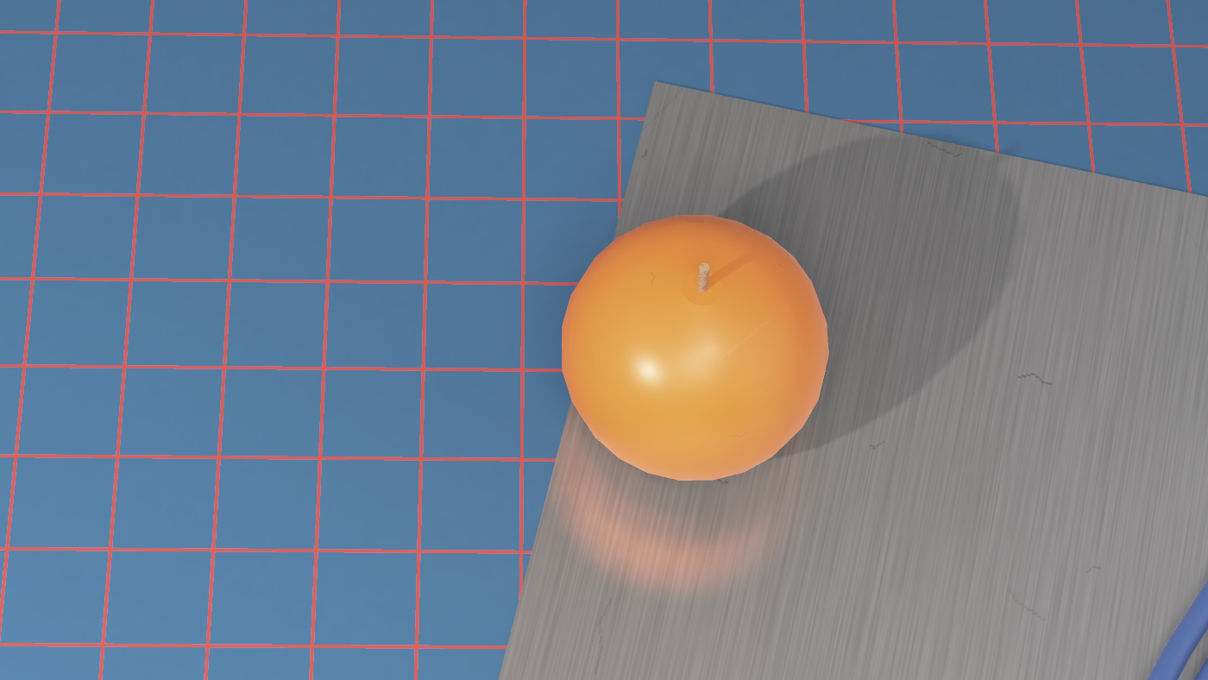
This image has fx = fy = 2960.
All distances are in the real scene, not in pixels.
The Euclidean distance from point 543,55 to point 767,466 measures 14 cm.
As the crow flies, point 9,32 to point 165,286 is 9 cm.
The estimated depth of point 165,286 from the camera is 79 cm.
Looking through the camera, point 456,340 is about 78 cm away.
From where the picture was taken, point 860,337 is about 78 cm away.
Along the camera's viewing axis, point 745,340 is 72 cm out.
